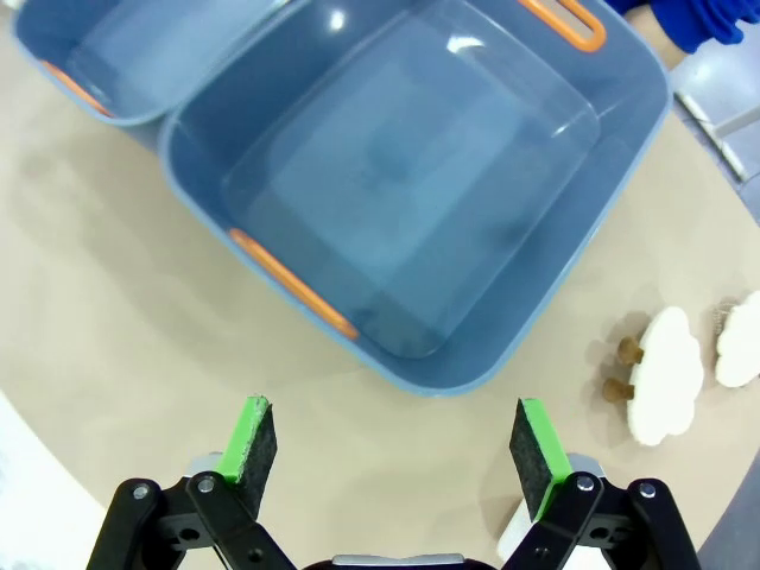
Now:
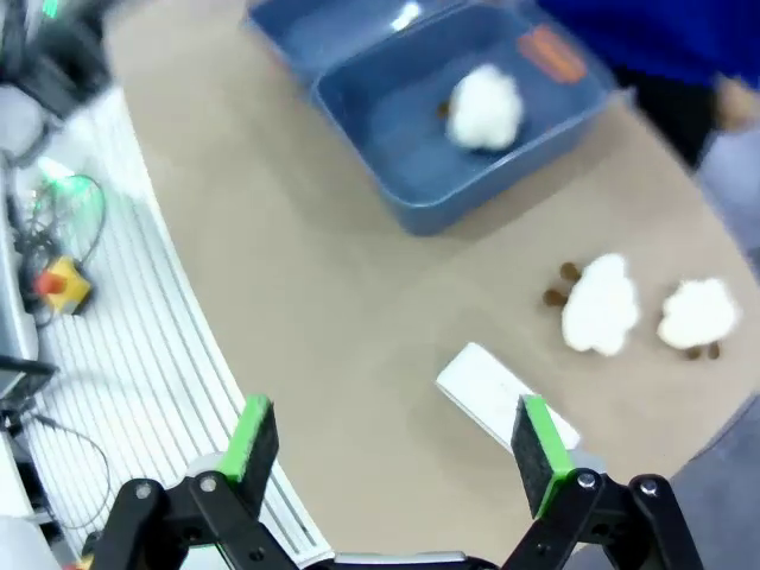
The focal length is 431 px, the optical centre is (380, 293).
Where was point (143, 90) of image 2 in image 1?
out of view
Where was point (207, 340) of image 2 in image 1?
hidden
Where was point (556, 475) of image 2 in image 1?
on the gripper
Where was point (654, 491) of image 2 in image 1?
on the gripper
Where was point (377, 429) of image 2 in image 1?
out of view
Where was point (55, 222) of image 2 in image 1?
out of view
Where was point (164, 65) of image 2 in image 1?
out of view
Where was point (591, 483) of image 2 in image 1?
on the gripper
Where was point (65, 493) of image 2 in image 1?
out of view
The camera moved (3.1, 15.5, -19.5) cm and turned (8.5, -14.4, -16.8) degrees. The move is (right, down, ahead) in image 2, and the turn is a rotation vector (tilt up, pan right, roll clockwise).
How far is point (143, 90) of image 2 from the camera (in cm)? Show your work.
Same point in image 1: out of view, so can't triangulate
Depth ≈ 57.2 cm
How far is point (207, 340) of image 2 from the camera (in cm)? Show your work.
Same point in image 1: hidden, so can't triangulate
Depth ≈ 61.3 cm
